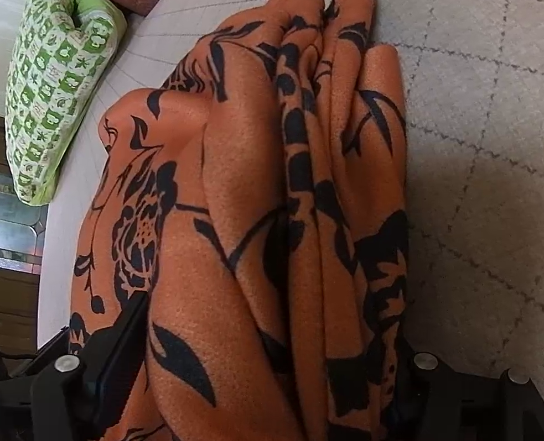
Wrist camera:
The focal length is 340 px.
[request] Is point (472, 200) less than 5.7cm away from where the picture was taken? Return JSON.
[reply] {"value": false}
[request] How much distance lies between point (107, 99) and point (28, 27), point to point? (in centimeters) Return JSON.
[reply] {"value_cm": 27.4}
[request] I need to know which of point (16, 313) and point (107, 99) is farther from the camera. Return JSON.
[reply] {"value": "point (16, 313)"}
[request] Which lies at the greater depth: point (107, 79) or point (397, 389)? Return JSON.
[reply] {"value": "point (107, 79)"}
[request] Estimate how far from the lens point (532, 230) is. (in centimeters) Return JSON.
[reply] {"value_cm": 7.8}
[request] In this photo, does point (28, 27) lie less than 26cm from the point the shot was taken from? Return JSON.
[reply] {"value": false}
[request] How far is point (107, 79) located from point (532, 230)? (in centimeters) Return JSON.
[reply] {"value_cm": 65.0}
